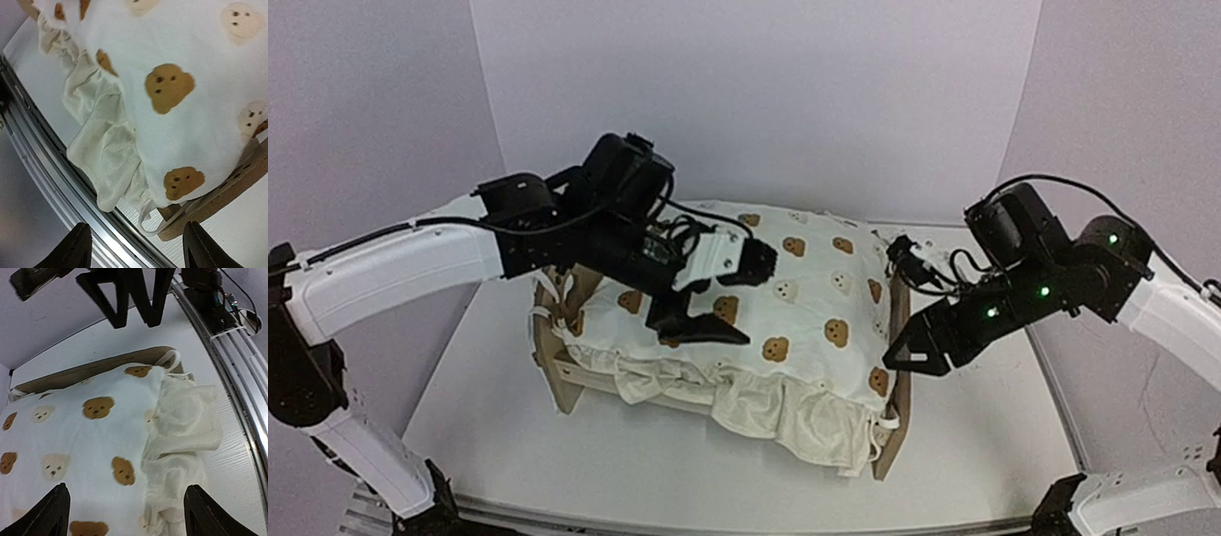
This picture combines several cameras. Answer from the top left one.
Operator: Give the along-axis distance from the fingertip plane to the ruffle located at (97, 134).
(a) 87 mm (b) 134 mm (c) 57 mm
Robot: b
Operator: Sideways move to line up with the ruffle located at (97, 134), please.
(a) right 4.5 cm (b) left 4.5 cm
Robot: b
